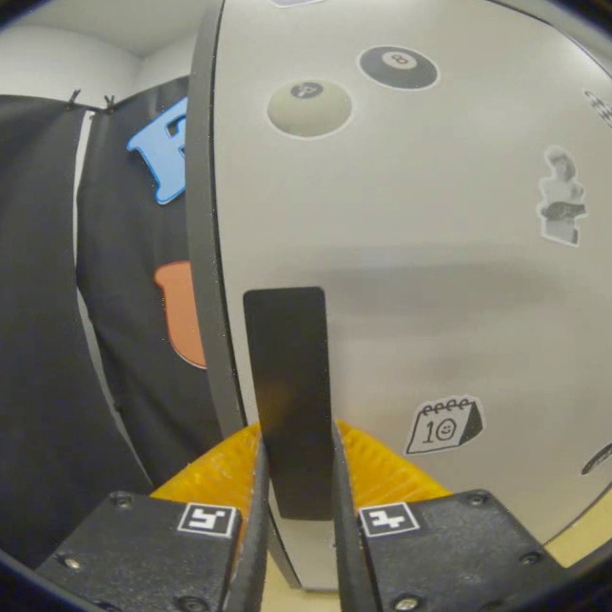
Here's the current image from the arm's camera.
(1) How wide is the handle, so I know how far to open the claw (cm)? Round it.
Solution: 3
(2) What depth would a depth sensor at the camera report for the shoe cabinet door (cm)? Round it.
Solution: 13
